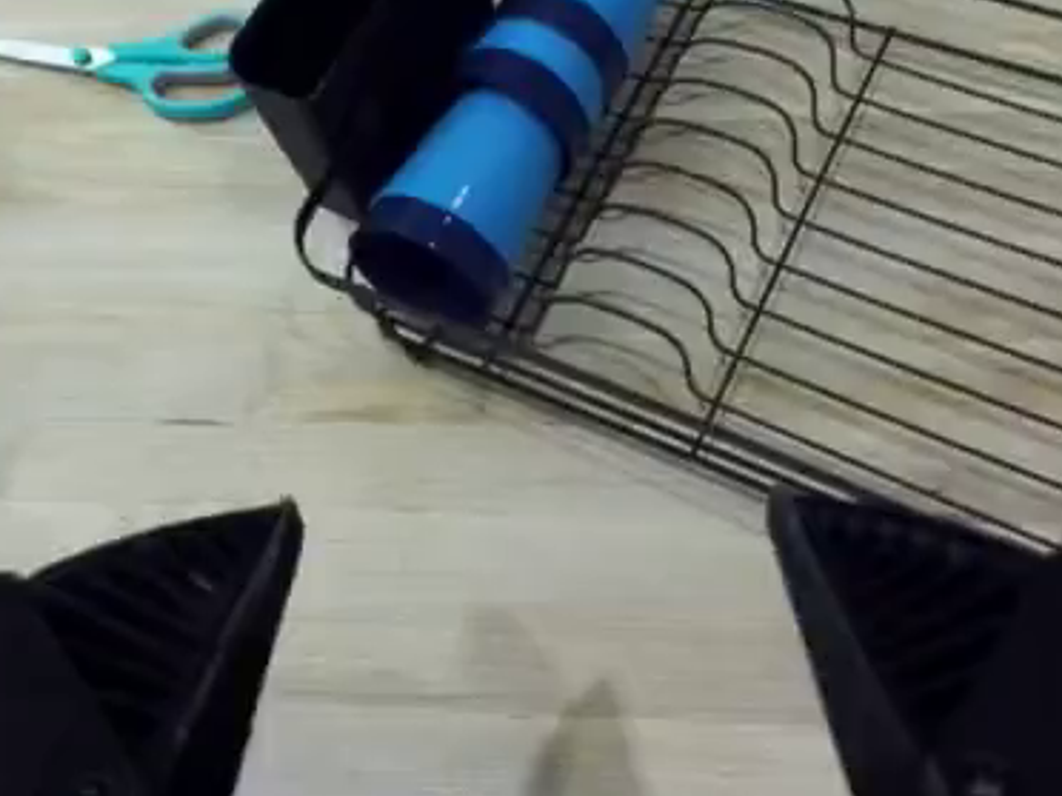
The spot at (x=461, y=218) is 0.091 m above the table.
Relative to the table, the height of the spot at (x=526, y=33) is 0.092 m.
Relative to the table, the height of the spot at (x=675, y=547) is 0.000 m.
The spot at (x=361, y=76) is 0.113 m above the table.
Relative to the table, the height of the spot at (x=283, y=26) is 0.113 m.
